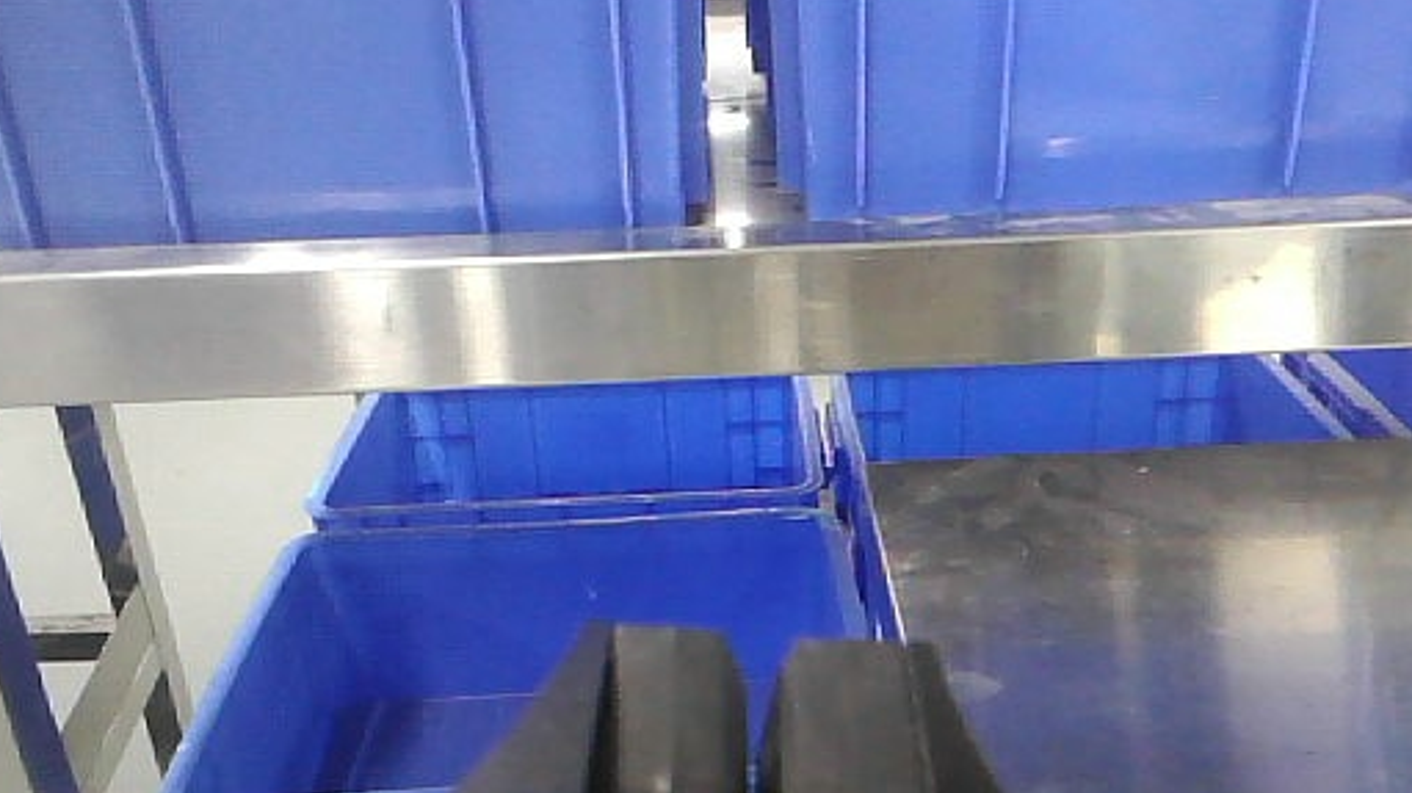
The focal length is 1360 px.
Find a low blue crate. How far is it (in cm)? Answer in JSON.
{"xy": [388, 653], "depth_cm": 108.8}
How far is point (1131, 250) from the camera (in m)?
0.578
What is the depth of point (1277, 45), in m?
0.612
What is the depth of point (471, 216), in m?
0.615
